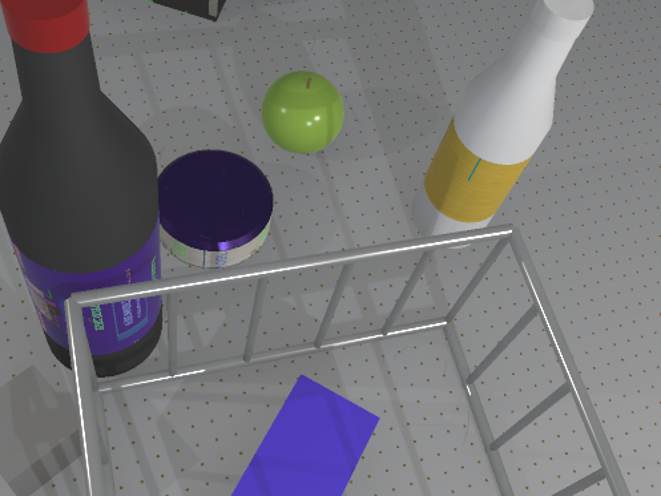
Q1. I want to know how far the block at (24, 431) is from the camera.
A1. Close to 18.1 in.

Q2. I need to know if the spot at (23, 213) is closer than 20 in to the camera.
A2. yes

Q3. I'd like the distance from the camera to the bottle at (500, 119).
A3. Roughly 19.4 in from the viewpoint.

